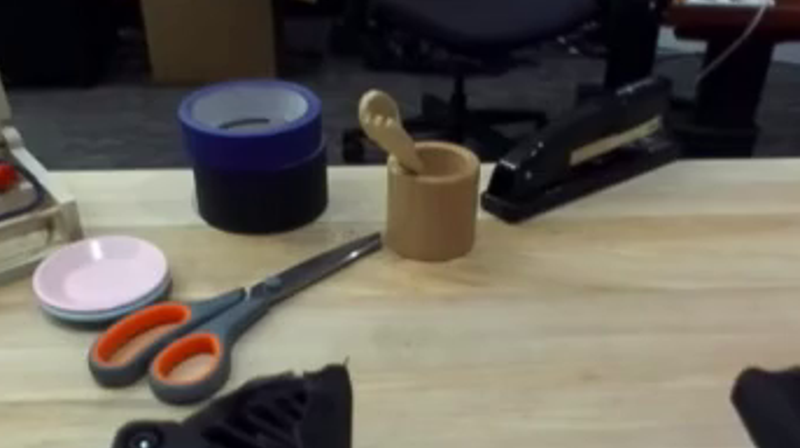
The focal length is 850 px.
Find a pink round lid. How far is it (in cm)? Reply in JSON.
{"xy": [103, 271], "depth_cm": 52.6}
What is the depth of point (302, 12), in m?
3.656
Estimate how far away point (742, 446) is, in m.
0.411
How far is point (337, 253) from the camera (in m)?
0.549
